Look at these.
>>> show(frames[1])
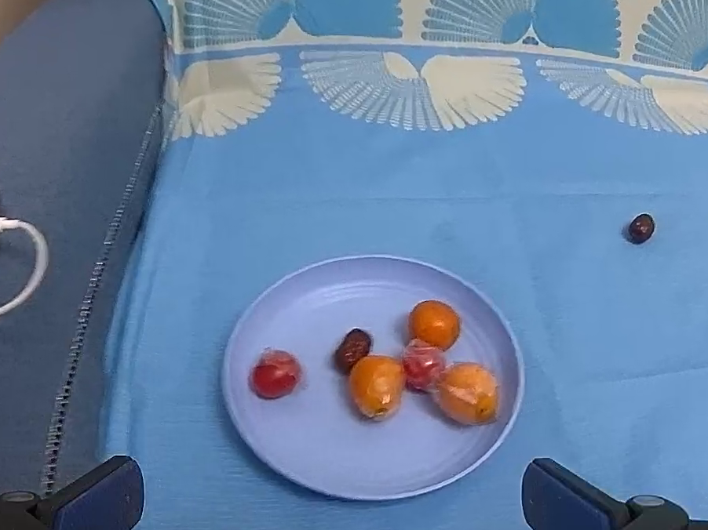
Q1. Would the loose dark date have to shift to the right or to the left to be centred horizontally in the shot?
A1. left

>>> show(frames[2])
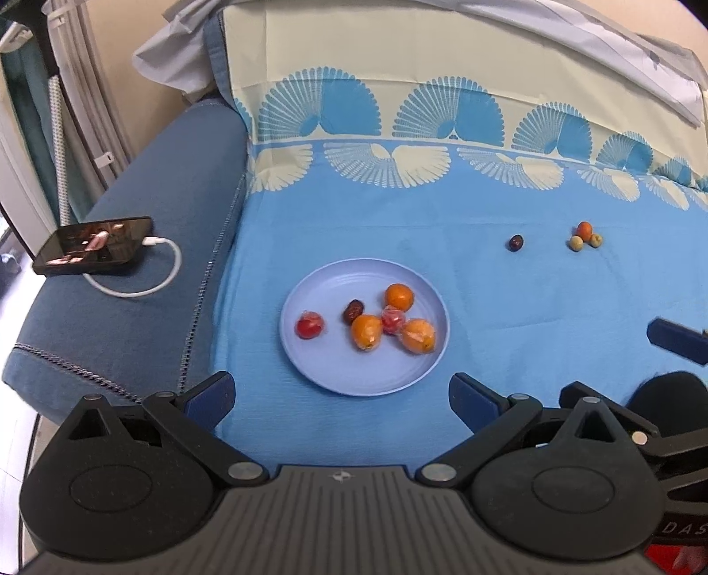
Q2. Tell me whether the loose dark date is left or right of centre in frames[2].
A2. right

